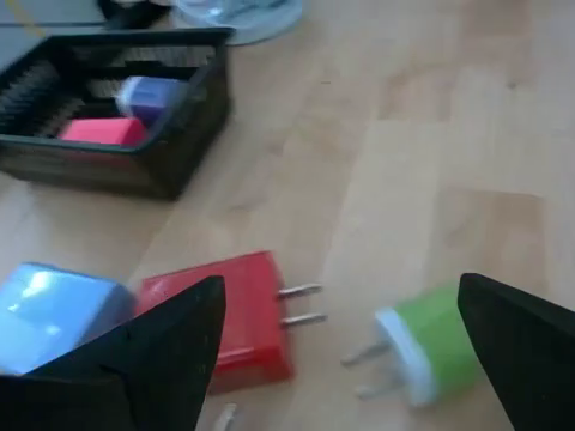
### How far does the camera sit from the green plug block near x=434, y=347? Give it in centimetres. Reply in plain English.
It's 12.8 cm away.

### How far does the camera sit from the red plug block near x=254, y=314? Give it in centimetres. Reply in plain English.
It's 14.0 cm away.

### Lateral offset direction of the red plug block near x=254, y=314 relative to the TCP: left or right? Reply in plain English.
For the red plug block near x=254, y=314, it's left.

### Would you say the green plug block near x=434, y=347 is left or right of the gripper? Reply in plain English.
My answer: right.

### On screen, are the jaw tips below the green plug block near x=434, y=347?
No.

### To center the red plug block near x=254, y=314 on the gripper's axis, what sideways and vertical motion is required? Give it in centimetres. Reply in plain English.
It's 2.8 cm left and 2.5 cm down.

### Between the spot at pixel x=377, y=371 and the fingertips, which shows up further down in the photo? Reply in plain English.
In the photo, the spot at pixel x=377, y=371 appears further down.

